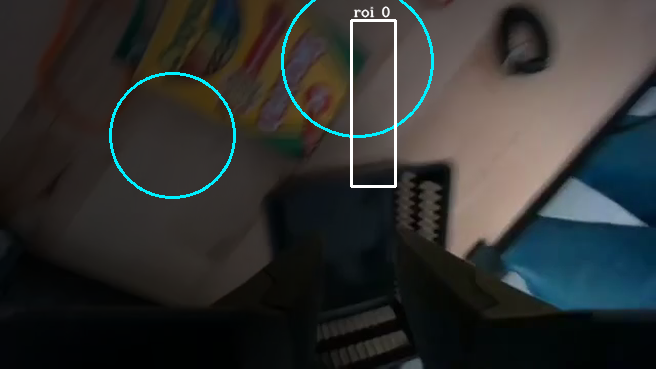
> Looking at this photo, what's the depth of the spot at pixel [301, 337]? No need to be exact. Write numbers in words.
seven centimetres
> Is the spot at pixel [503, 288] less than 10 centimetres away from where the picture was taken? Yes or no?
yes
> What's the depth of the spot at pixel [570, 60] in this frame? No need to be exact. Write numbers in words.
twenty-five centimetres
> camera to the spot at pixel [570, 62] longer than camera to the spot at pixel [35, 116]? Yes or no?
yes
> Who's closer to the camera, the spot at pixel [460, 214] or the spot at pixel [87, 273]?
the spot at pixel [87, 273]
